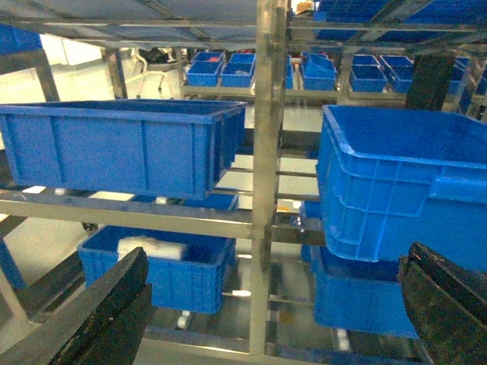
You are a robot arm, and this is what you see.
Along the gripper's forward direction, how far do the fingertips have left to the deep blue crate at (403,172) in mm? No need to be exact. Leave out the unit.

268

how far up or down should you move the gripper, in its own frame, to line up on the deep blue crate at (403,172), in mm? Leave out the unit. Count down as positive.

110

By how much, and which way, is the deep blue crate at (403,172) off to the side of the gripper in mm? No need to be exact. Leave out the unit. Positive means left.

-184

